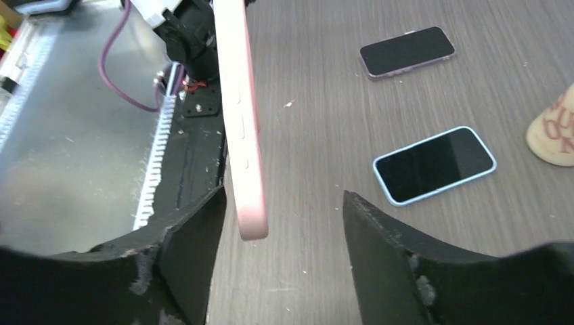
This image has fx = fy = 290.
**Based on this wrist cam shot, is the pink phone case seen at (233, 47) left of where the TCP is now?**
yep

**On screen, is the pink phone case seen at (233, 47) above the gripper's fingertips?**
Yep.

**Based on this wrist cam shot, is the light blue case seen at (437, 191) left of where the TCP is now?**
nope

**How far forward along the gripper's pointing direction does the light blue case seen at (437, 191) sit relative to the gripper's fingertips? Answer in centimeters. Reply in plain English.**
To be level with the light blue case seen at (437, 191), the gripper must still advance 13.6 centimeters.

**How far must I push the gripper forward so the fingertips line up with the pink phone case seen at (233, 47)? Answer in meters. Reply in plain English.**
The gripper's remaining advance to be level with the pink phone case seen at (233, 47) is 0.026 meters.

